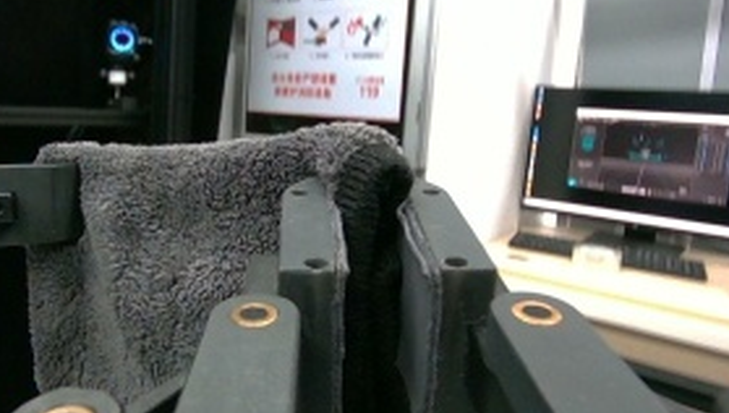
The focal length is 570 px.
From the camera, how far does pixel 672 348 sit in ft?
3.78

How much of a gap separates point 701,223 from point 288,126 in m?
1.09

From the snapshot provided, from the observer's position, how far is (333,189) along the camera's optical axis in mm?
103

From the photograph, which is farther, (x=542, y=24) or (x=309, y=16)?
(x=542, y=24)

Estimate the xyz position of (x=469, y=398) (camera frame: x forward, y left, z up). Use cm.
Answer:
(8.3, -1.4, -2.7)

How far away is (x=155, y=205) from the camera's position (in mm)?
160

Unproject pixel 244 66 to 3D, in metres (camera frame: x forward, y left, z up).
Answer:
(1.652, 0.359, 0.416)

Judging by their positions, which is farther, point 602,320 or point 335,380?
point 602,320

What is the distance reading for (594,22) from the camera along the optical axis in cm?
179.4

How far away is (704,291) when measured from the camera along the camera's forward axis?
1272 mm

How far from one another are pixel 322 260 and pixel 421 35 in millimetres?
1330

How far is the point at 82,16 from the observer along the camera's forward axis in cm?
131.1

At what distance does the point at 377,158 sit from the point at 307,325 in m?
0.04

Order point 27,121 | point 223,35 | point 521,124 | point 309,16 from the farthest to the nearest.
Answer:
point 521,124 → point 309,16 → point 223,35 → point 27,121

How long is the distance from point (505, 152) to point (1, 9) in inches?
51.08

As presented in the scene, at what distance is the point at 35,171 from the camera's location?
160 millimetres

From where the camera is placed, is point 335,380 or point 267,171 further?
point 267,171

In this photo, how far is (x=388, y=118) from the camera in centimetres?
142.4

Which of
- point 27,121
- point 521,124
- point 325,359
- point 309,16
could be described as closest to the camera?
point 325,359

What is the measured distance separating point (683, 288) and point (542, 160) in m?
0.55

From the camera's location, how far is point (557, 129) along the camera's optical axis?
166.2 cm

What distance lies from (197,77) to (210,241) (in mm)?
1403

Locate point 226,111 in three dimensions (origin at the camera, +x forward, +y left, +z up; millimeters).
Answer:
(1654, 414, 284)
